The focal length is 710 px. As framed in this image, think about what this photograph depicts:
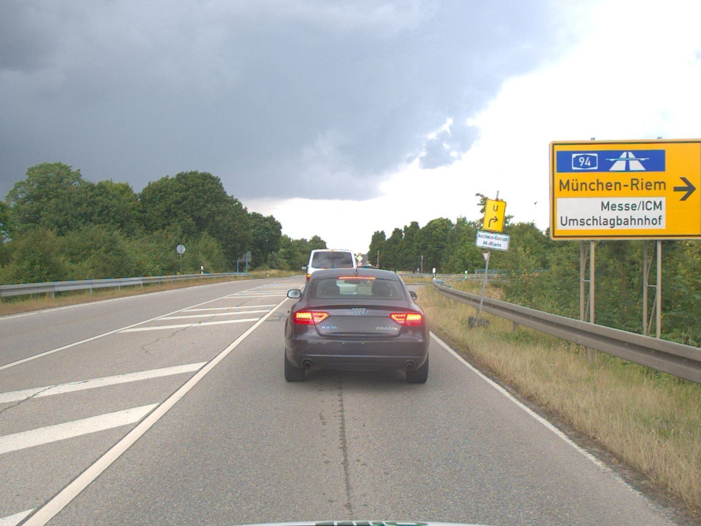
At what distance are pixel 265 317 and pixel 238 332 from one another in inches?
181

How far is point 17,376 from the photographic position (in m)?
9.15

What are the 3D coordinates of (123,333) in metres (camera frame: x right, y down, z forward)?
(-4.75, 1.40, 14.72)

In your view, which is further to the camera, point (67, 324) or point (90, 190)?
point (90, 190)

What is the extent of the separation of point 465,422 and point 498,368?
310 cm

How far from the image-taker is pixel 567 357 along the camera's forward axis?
9.47 metres

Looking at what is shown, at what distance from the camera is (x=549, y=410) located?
23.8 ft

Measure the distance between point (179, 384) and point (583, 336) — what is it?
17.2 feet

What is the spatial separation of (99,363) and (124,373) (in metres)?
1.07

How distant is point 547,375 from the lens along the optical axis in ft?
28.7

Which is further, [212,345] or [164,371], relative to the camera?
[212,345]

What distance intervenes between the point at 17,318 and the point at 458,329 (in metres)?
11.8

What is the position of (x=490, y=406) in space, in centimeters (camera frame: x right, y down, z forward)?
(148, 146, 758)

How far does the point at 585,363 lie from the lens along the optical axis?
9.29 metres

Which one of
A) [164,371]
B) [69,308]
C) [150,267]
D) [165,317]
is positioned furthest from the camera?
[150,267]

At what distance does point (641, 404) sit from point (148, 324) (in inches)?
508

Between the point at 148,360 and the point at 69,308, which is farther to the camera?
the point at 69,308

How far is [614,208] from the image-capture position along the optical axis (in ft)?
36.9

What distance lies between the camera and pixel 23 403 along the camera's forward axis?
7.41 metres

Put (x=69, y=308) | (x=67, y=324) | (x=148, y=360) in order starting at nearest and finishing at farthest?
(x=148, y=360), (x=67, y=324), (x=69, y=308)

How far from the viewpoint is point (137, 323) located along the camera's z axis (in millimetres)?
17111

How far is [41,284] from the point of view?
26.9m

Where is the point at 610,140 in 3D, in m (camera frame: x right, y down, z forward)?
(4.09, -1.84, 11.23)
